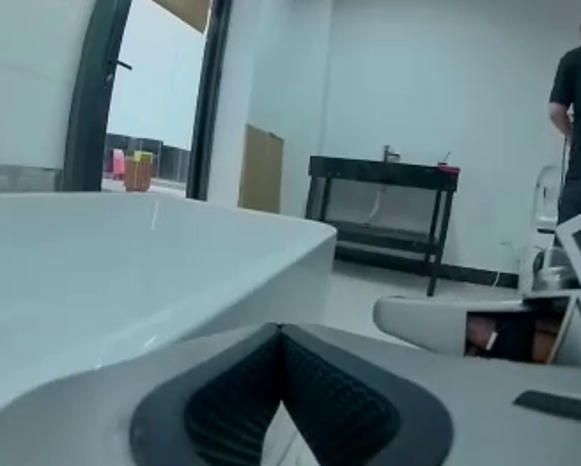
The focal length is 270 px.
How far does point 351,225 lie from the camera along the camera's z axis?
6.879ft

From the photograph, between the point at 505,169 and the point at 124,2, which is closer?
the point at 124,2

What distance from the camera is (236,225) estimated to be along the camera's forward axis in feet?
2.488

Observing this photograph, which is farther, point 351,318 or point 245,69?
point 245,69

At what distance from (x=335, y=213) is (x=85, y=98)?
1972 millimetres

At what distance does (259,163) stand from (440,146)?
1.436 meters

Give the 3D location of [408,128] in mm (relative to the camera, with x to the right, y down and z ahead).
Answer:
(973, -824, 1982)

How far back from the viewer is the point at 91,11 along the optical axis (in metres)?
0.806

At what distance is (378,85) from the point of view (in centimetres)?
199.4

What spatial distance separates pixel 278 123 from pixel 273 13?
89.0 centimetres

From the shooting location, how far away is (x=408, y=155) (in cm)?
202.3

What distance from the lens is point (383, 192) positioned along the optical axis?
6.912 feet

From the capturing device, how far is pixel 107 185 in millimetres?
1191

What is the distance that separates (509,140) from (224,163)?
7.175 ft

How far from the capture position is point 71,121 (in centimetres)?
92.6

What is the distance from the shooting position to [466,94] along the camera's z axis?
175.1 cm

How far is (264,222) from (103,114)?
3.412 ft

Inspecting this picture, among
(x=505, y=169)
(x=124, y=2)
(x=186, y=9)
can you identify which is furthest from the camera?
(x=505, y=169)

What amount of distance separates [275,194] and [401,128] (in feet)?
3.859

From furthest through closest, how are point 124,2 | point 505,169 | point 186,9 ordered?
point 505,169, point 186,9, point 124,2

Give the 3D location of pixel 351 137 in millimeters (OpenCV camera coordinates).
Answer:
(532, -806, 2160)

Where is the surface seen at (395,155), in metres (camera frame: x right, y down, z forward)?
(0.866, -0.614, 2.044)

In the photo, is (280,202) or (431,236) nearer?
(431,236)
